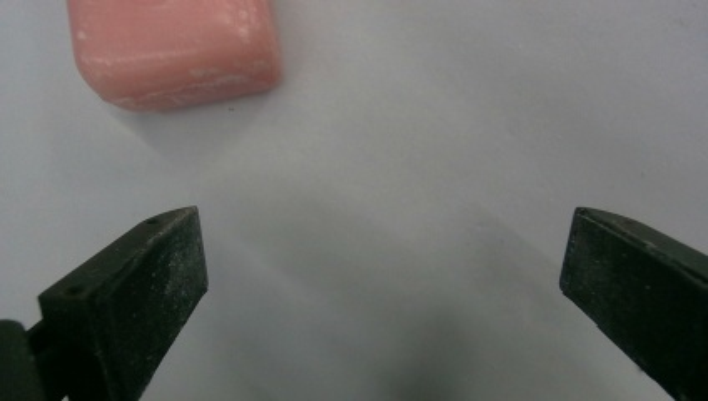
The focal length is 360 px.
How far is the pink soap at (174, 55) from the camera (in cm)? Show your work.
Physical span ≈ 5.2 cm
Edge pixels: (74, 55), (279, 55)
Span in the image = 279 - 74 = 205 px
Distance = focal length × physical span / span in the image = 360 × 5.2 / 205 = 9.1 cm
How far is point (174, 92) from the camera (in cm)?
10.0
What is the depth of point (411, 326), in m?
0.111
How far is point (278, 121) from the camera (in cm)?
11.6
